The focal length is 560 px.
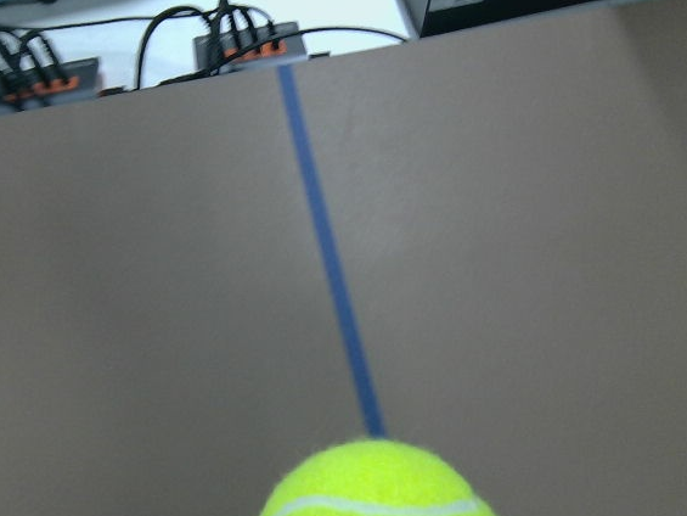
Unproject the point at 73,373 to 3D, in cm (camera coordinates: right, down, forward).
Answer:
(-15.4, 6.5, 31.4)

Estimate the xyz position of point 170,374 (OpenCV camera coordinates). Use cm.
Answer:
(-9.8, 6.6, 31.5)

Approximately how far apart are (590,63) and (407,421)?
26.9 centimetres

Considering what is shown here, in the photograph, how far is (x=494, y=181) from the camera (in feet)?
1.167

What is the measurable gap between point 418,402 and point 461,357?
3.6 cm

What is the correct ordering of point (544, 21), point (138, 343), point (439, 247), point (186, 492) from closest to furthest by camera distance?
point (186, 492)
point (138, 343)
point (439, 247)
point (544, 21)

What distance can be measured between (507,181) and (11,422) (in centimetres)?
32.3

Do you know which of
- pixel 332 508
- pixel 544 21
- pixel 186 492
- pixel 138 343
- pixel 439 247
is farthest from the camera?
pixel 544 21

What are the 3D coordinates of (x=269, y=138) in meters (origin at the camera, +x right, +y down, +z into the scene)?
(-0.048, -0.078, 0.362)

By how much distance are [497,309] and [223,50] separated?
28.6cm

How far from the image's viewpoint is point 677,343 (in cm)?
32.8

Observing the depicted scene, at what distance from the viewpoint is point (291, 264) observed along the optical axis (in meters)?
0.337

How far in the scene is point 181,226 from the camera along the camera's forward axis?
342 millimetres

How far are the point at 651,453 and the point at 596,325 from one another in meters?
0.073

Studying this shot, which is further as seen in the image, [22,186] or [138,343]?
[22,186]

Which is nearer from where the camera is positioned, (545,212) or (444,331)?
(444,331)

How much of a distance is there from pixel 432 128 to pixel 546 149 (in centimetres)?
7.4

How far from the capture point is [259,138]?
362 mm

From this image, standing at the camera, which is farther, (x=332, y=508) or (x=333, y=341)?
(x=333, y=341)

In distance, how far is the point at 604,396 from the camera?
318mm

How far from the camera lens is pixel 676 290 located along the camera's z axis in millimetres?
337

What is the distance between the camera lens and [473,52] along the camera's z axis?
386mm

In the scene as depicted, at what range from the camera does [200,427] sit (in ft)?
1.008
